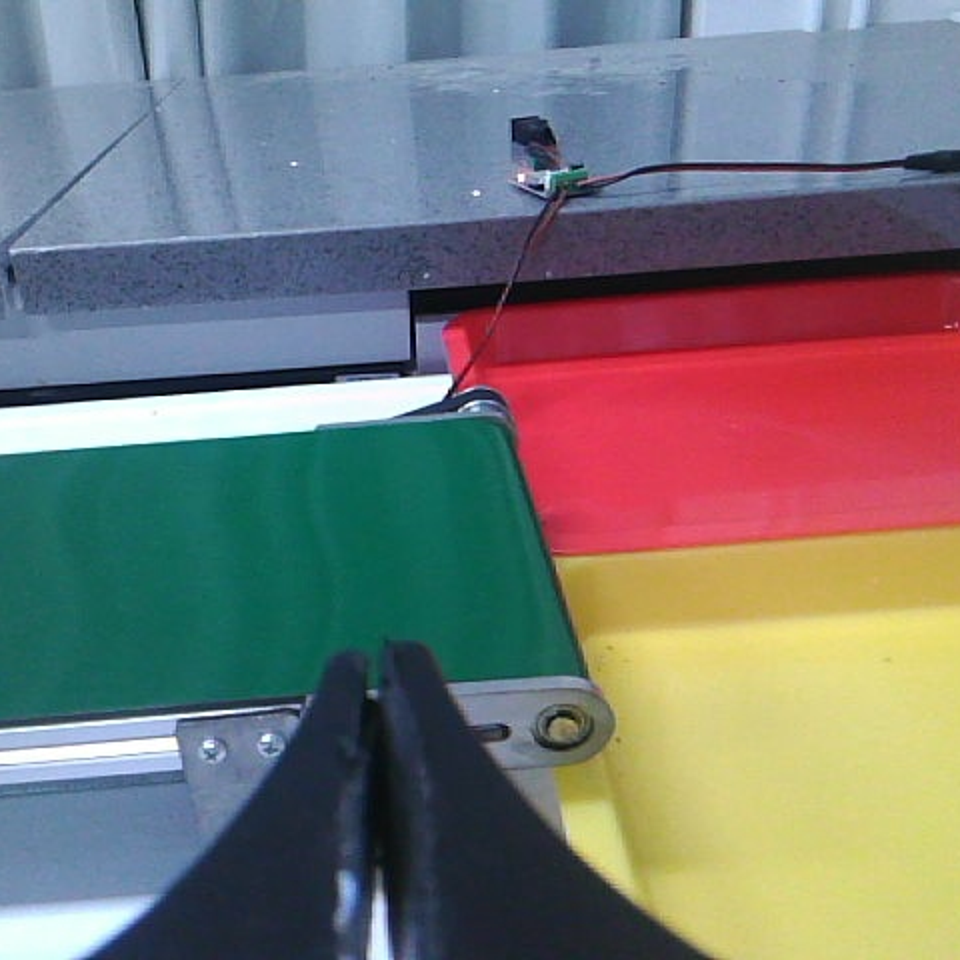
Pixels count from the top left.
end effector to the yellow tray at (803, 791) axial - 15 cm
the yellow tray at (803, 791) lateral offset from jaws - 13 cm right
